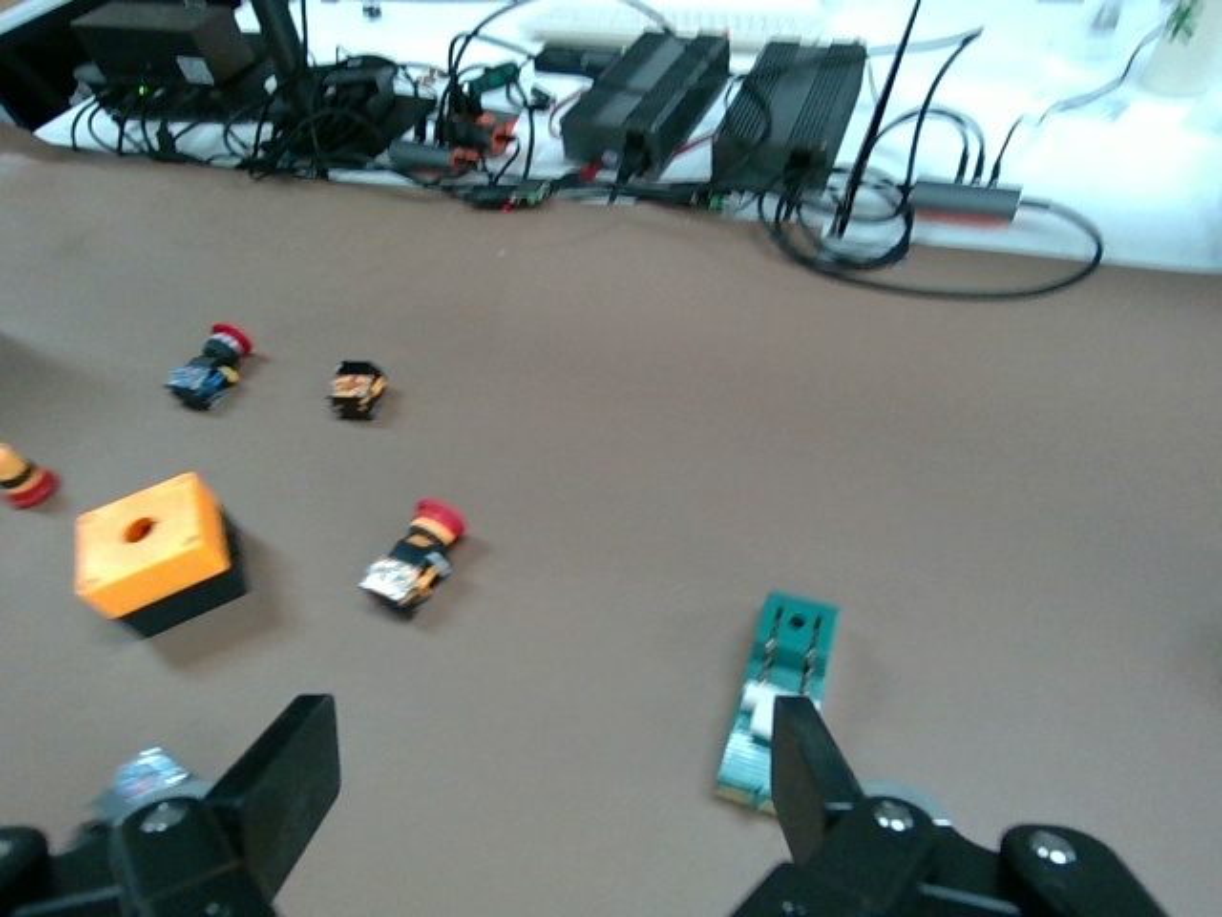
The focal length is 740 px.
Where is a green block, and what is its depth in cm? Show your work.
Position in the image: (791, 650)
Opposite edges: (751, 808), (807, 598)
Size in the image = √((807 − 751)² + (808 − 598)²) = 217 px
Real size ≈ 11.7 cm
Distance from the camera = focal length × real size ÷ size in the image = 740 × 11.7 ÷ 217 = 39.9 cm
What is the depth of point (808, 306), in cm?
65.4
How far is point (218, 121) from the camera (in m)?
1.028
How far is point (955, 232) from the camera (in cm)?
69.9
